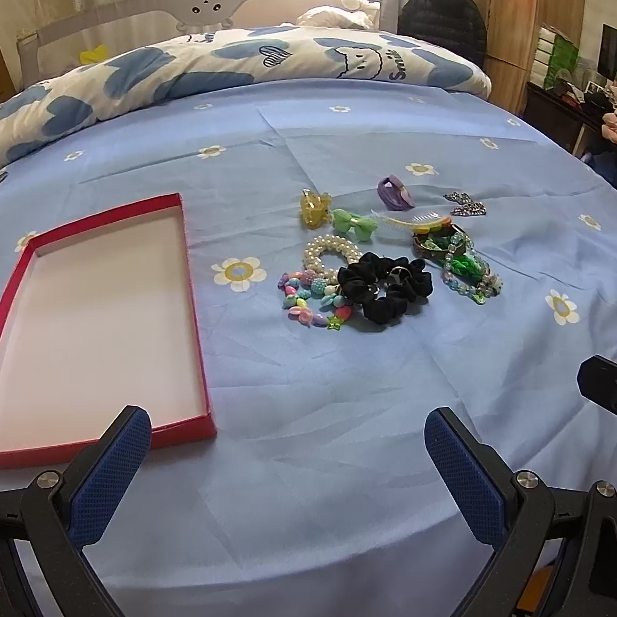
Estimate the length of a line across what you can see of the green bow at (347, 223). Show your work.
Real span ≈ 4.2 cm
Endpoints: (333, 219), (372, 231)
Span in the image = sqrt((372 - 333)^2 + (231 - 219)^2) = 41 px
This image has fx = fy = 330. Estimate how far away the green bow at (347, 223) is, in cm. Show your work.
Depth = focal length * real span / span in the image = 330 * 4.2 / 41 = 33.8 cm
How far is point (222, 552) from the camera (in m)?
0.143
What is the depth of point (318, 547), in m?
0.144
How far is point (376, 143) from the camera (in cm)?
49.8
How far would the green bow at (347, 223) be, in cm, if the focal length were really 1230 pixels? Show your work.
Depth = focal length * real span / span in the image = 1230 * 4.2 / 41 = 126.0 cm
